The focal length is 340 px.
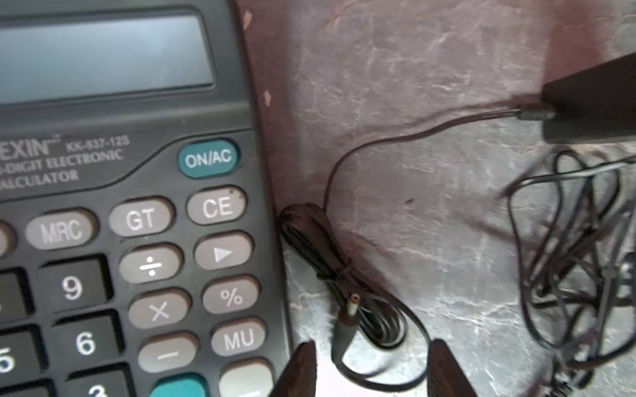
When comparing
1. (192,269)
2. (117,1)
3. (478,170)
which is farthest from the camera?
(478,170)

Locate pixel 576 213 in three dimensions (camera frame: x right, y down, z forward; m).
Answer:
(0.119, 0.007, 0.144)

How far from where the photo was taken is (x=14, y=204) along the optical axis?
4.51 inches

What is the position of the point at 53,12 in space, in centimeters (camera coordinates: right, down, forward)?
(-6.7, -4.5, 9.6)

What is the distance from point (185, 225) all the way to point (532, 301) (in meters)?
0.14

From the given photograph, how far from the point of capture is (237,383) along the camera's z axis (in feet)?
0.42

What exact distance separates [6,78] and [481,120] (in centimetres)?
15.7

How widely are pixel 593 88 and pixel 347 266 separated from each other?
111 millimetres

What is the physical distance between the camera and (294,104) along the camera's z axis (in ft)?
0.45

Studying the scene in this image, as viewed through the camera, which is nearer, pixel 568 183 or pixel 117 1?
pixel 117 1

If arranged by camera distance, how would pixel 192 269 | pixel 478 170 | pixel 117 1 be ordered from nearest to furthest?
pixel 117 1 < pixel 192 269 < pixel 478 170

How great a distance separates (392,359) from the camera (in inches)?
5.80

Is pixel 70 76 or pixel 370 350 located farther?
pixel 370 350

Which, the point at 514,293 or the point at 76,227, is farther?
the point at 514,293

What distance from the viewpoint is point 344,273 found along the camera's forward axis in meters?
0.13

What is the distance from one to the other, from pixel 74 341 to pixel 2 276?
0.03 m

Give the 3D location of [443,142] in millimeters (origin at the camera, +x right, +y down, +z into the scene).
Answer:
(54, -22, 140)

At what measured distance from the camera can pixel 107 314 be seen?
0.12 metres

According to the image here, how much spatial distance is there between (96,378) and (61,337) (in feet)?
0.05

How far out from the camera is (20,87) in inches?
4.13

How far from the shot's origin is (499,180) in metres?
0.14

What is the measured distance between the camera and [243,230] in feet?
0.39

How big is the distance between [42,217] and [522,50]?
0.18 metres
